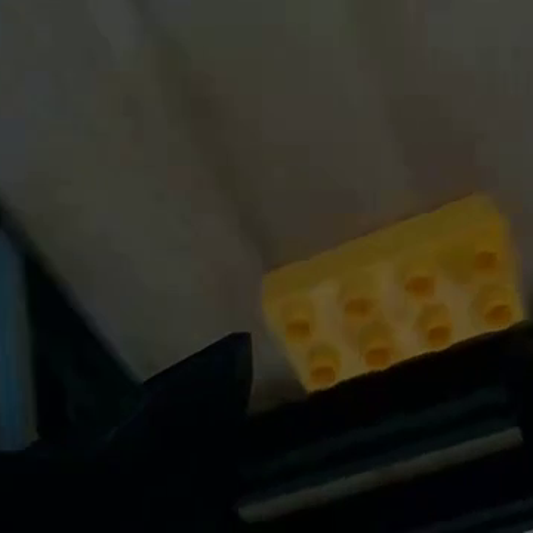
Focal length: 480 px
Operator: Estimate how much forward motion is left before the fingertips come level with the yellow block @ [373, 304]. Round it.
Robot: 2 cm
